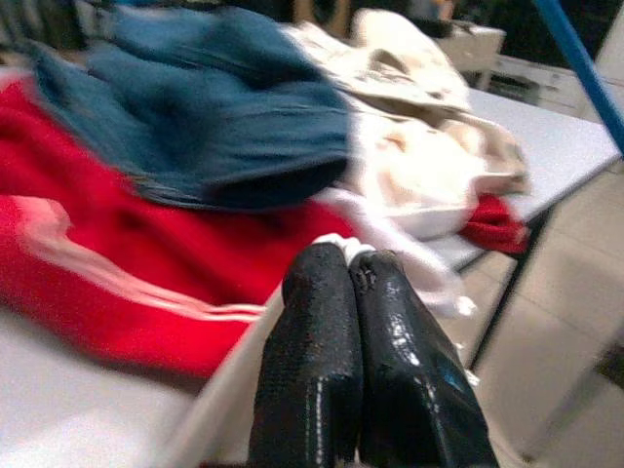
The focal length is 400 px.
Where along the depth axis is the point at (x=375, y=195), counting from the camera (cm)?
30.0 cm from the camera.
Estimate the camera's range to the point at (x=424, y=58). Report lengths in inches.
Close to 22.0 in.
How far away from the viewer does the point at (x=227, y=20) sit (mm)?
About 284 mm.
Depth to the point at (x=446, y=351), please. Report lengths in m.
0.063 m or so.
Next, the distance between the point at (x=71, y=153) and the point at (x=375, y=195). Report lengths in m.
approx 0.211 m
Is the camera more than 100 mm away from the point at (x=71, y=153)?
yep
